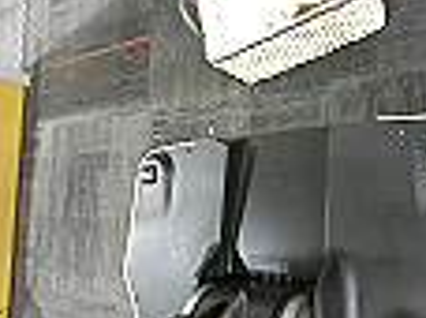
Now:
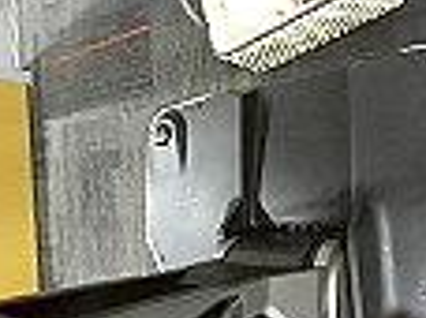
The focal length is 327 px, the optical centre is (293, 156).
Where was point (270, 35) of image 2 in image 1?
[259, 46]
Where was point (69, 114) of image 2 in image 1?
[63, 115]
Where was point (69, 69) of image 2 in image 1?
[68, 72]
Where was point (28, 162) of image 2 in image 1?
[15, 161]
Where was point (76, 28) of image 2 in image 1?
[79, 35]
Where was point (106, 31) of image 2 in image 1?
[108, 39]
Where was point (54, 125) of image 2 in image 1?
[47, 125]
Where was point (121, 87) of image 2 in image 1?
[117, 92]
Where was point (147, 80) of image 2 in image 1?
[143, 86]
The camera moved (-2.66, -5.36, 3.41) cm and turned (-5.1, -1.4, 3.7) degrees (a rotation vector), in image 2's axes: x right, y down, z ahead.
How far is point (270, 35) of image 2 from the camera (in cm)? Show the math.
In image 1: (259, 46)
Lens distortion: small
Corrected for the turn = (259, 46) rotated by (5.1, 1.4, -3.7) degrees = (258, 15)
Parallax in y = 15 - 35 = -20 px
Pixels from centre = 15 - 156 = -141 px
Depth = (focal length * move down - pixels from centre * move ahead) / parallax = (327 * (-5.36) - (-141) * 3.41) / (-20) = (-1752.72 - (-480.81)) / (-20) = -1271.91 / (-20) = 63.6 cm
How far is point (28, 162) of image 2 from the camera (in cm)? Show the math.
In image 1: (15, 161)
Lens distortion: small
Corrected for the turn = (15, 161) rotated by (5.1, 1.4, -3.7) degrees = (28, 149)
Parallax in y = 149 - 162 = -13 px
Pixels from centre = 149 - 156 = -7 px
Depth = (focal length * move down - pixels from centre * move ahead) / parallax = (327 * (-5.36) - (-7) * 3.41) / (-13) = (-1752.72 - (-23.87)) / (-13) = -1728.85 / (-13) = 133.0 cm
